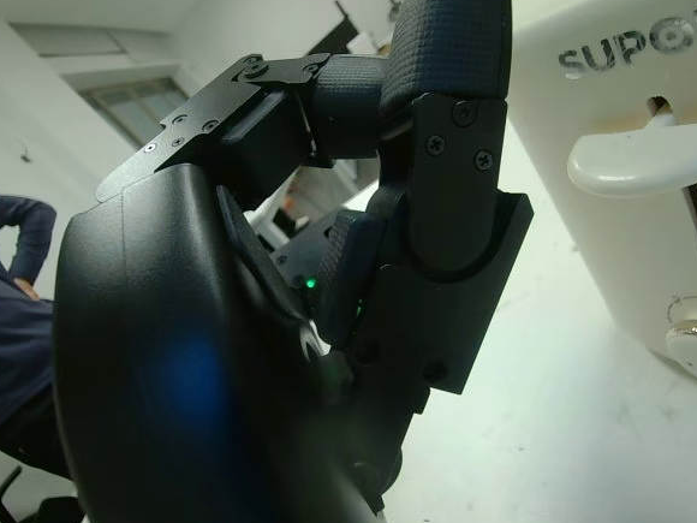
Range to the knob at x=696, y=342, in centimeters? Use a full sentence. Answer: In this image, the depth of the knob at x=696, y=342 is roughly 11.0 cm.
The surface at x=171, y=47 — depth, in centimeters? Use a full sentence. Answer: In this image, the depth of the surface at x=171, y=47 is roughly 336.0 cm.
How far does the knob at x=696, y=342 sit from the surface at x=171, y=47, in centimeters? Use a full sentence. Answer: A straight line from the surface at x=171, y=47 to the knob at x=696, y=342 would be 427.9 cm long.
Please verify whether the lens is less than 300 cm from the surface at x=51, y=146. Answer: Yes.
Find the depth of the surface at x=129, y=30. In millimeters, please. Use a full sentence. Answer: From the viewpoint of this photo, the surface at x=129, y=30 is 2881 mm away.
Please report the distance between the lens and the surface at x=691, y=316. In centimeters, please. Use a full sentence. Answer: The estimated depth of the surface at x=691, y=316 from the camera is 11.6 cm.
